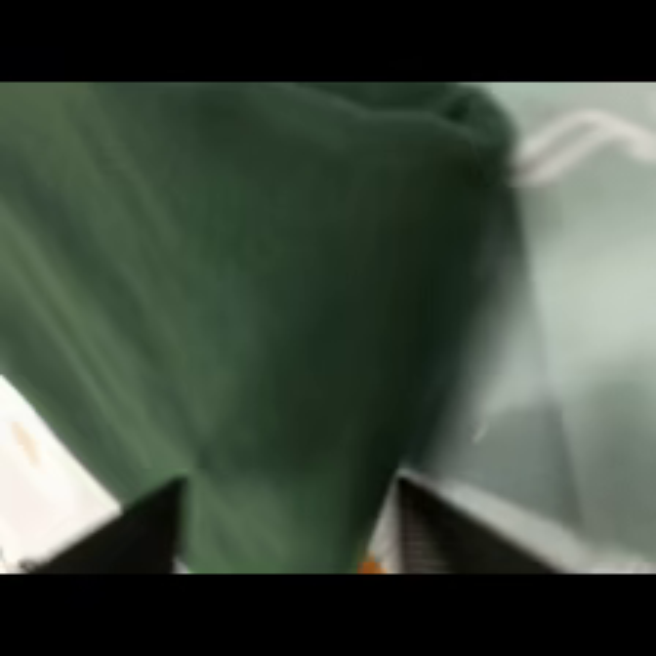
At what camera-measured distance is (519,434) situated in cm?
13.5

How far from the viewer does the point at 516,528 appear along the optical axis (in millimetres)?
152

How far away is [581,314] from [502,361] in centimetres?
1.9

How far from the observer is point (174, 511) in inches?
6.87

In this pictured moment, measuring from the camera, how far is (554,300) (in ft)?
0.383

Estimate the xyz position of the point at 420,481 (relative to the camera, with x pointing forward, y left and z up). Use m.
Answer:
(0.166, -0.033, -0.029)

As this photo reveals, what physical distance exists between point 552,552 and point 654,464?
37 mm

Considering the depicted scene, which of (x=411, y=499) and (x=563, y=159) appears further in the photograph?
(x=411, y=499)

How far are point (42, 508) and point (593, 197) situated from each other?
49.6cm

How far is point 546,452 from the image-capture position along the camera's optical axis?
0.433 ft

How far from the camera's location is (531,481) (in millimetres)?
139

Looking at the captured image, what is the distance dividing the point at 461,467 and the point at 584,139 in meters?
0.077

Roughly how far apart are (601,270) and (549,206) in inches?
0.54

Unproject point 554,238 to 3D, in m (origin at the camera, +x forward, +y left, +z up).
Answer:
(0.112, -0.045, 0.021)

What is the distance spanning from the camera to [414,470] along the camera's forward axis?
0.543ft

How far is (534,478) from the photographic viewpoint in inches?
5.42

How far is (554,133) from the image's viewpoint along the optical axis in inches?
4.16

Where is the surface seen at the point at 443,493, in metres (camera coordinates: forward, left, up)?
(0.162, -0.038, -0.031)

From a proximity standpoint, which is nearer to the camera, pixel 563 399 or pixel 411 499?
pixel 563 399
